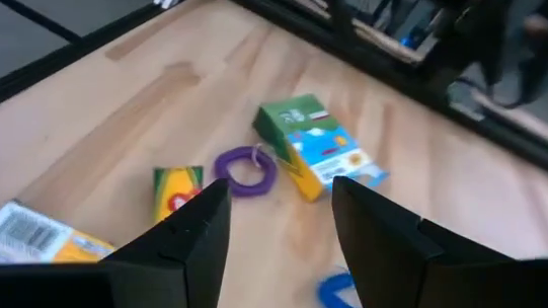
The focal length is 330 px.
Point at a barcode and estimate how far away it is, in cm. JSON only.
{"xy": [23, 233], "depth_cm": 18.2}
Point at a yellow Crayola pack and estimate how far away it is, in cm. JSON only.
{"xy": [318, 152], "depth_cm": 29.0}
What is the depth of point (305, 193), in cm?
28.5
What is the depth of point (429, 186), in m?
0.360
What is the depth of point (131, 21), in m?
0.366
